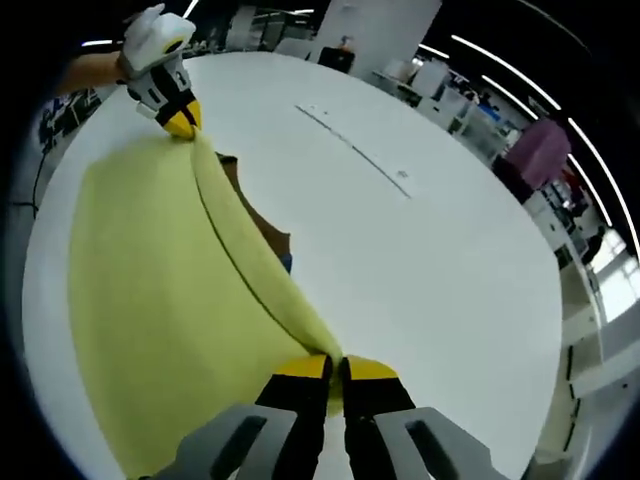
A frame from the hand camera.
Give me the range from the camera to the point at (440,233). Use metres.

0.241 m

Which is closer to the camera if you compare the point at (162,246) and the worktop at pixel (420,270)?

the point at (162,246)

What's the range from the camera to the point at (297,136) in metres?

0.268 m

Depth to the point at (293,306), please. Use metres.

0.131 m

